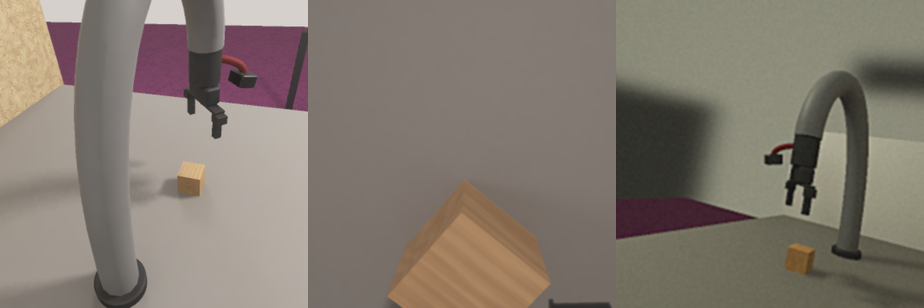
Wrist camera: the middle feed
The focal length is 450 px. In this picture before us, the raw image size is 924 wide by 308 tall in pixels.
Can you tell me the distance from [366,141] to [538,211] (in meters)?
0.098

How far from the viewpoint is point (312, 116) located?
23.5 centimetres

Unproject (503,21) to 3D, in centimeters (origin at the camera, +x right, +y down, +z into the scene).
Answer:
(2.1, -6.5, 22.1)

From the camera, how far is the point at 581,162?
0.236 m

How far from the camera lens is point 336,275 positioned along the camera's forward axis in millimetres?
254

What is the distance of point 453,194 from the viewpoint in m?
0.235

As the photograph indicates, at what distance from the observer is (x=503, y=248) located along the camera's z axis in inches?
7.60

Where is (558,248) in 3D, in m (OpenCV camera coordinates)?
(0.054, 0.052, 0.247)

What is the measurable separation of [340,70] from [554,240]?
144 mm

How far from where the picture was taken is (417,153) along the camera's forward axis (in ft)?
0.779

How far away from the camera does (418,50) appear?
226 mm

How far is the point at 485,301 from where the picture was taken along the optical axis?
0.652ft

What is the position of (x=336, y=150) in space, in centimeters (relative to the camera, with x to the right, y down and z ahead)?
(-6.5, -0.2, 23.9)

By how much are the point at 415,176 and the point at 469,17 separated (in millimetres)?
86

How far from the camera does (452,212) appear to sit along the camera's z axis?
0.678 ft
